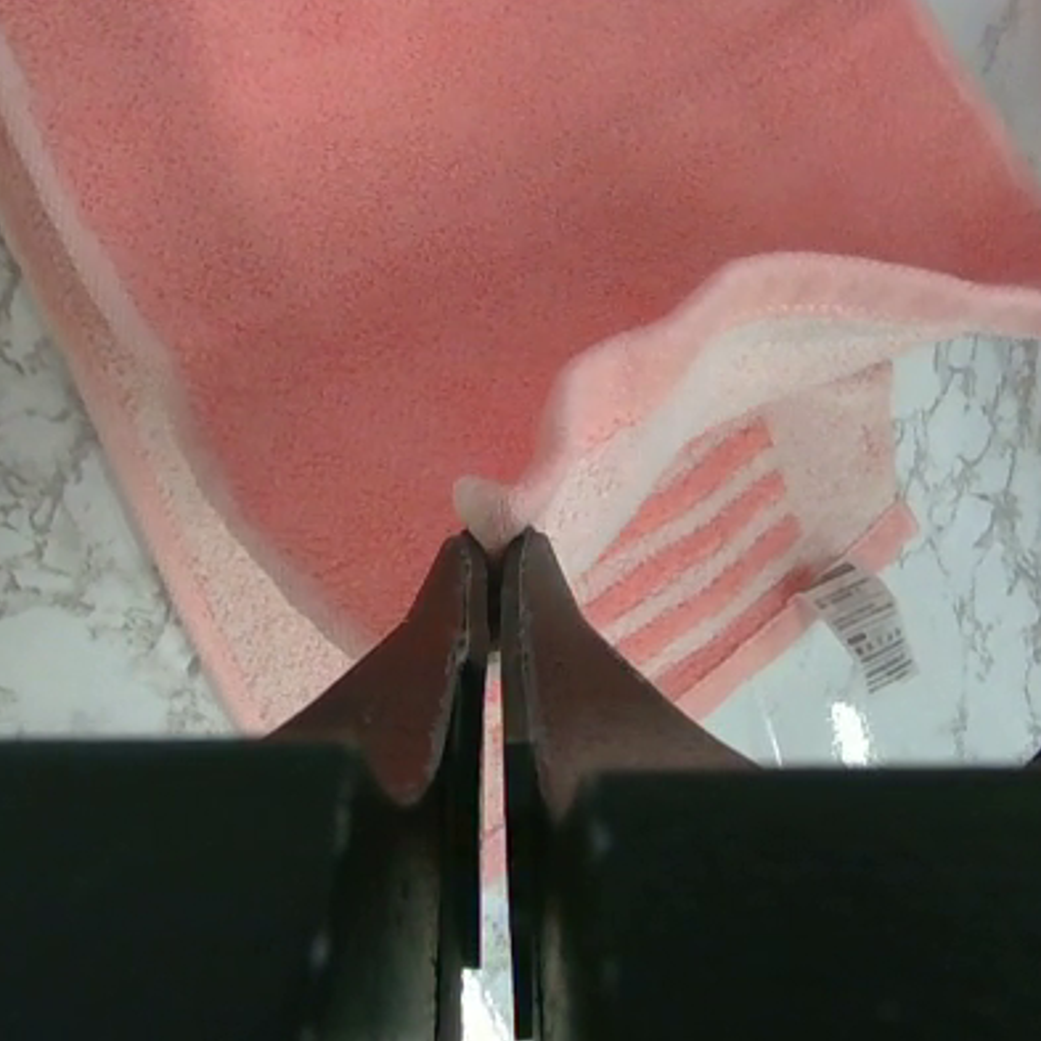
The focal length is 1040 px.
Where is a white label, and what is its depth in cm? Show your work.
Location: (859, 610)
Edge pixels: (831, 570), (904, 677)
Apparent size = sqrt((904 - 831)^2 + (677 - 570)^2) = 130 px
Physical size: about 4.1 cm
Distance = focal length * physical size / apparent size = 1040 * 4.1 / 130 = 32.8 cm
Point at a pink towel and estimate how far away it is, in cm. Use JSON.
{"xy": [531, 181], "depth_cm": 26.1}
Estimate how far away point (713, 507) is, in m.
0.32
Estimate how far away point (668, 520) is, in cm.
30.9
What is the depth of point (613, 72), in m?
0.27
